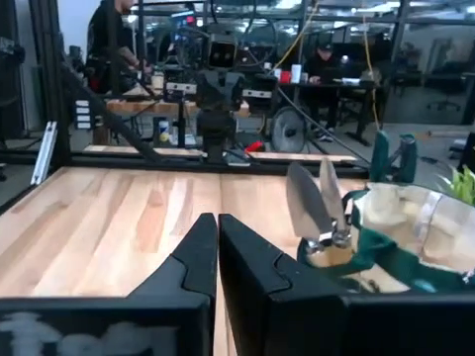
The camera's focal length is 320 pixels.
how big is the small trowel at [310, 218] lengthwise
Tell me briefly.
Estimated 80 mm.
